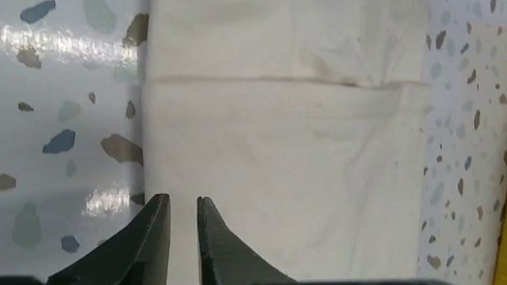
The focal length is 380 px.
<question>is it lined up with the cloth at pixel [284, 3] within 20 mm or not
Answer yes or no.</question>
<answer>no</answer>
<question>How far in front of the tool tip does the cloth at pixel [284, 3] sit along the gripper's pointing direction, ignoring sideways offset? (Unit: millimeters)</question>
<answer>138 mm</answer>
